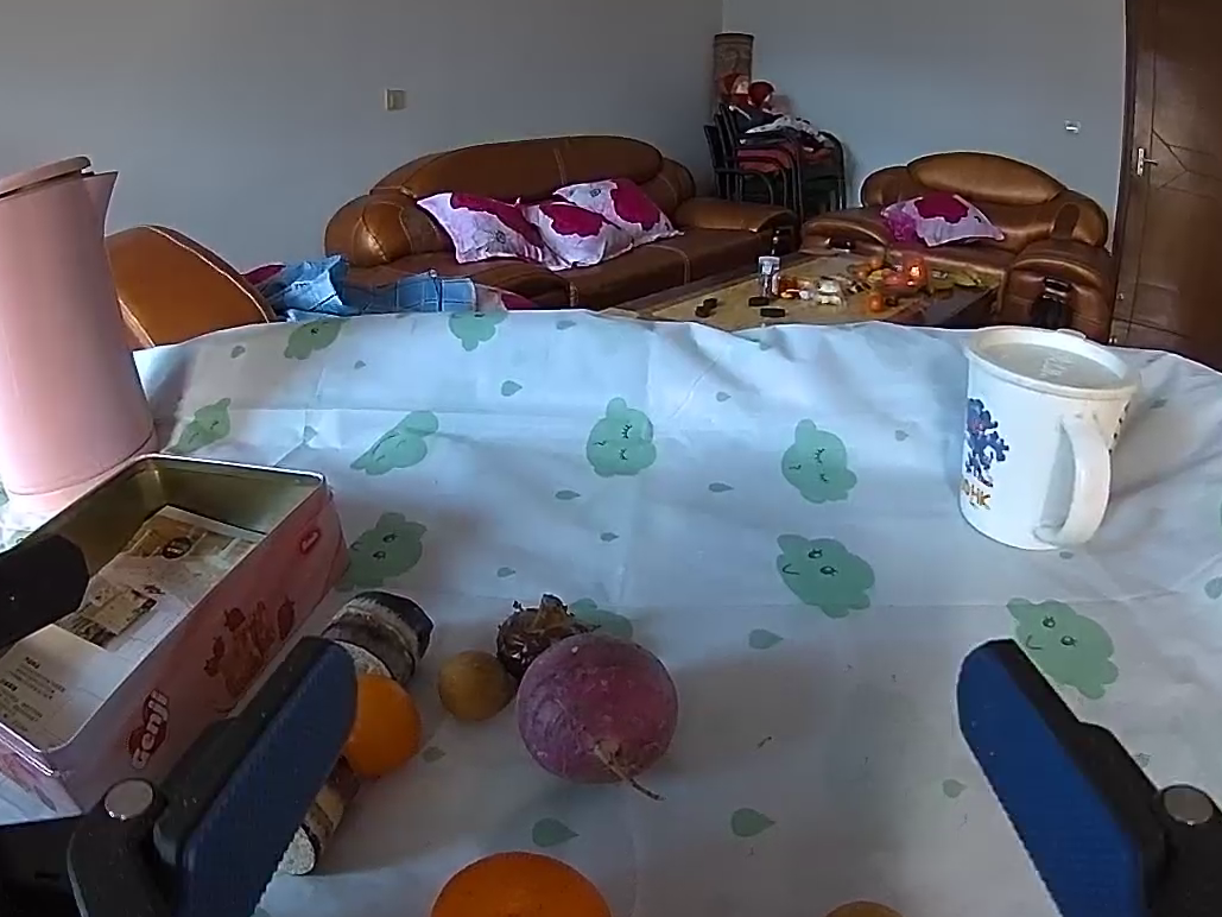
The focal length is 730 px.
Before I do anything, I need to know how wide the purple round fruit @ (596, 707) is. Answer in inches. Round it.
2in
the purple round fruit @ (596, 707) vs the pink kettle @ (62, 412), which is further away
The pink kettle
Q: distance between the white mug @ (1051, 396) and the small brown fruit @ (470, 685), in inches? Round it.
11in
